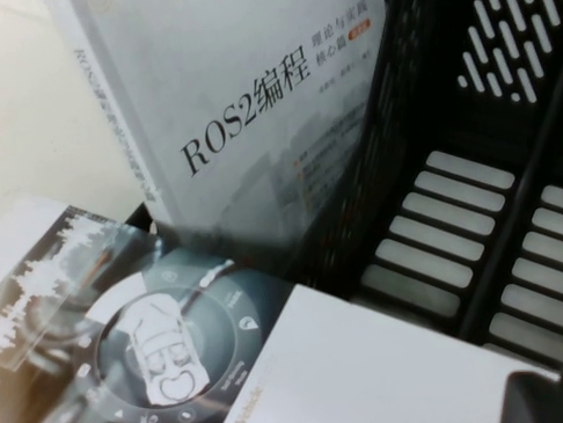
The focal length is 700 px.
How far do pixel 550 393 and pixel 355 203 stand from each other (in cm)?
30.7

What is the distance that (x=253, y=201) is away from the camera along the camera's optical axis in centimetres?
35.2

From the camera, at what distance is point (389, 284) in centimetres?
44.3

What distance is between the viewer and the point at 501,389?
0.797ft

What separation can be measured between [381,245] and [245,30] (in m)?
0.207

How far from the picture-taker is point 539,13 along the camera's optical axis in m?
0.429

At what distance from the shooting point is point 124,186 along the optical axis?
1.609ft

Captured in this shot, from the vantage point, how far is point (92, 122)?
53.4 cm

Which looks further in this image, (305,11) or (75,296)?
(305,11)

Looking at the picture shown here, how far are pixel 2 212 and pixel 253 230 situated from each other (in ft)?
0.397

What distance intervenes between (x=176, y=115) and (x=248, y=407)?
115mm

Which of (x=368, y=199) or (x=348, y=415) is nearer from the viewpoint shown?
(x=348, y=415)

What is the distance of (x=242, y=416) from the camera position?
238 millimetres

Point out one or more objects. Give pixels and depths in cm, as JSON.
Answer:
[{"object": "stand", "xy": [507, 173], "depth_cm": 50.1}]

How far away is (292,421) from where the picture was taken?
0.777 feet

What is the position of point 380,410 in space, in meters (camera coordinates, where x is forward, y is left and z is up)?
(0.239, -0.034, -0.068)

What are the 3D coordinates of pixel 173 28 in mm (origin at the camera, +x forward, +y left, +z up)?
(259, 39, 67)
